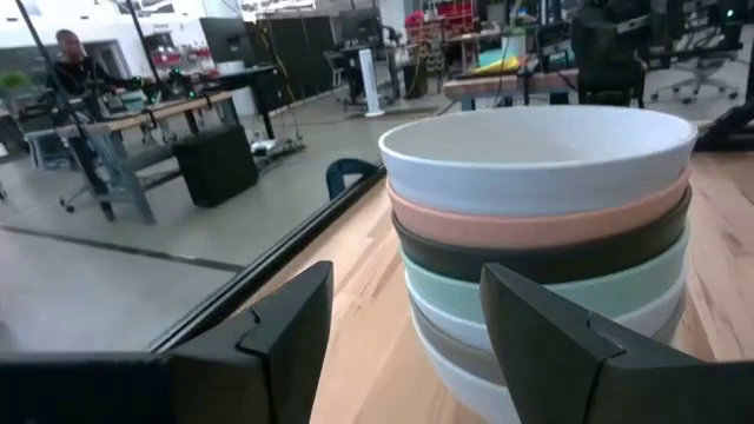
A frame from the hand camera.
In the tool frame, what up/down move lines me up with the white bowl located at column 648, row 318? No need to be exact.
It's 2 in down.
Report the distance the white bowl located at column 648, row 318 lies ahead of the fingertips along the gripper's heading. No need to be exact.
About 2 in along the axis.
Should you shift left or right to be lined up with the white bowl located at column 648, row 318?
Right, no doubt.
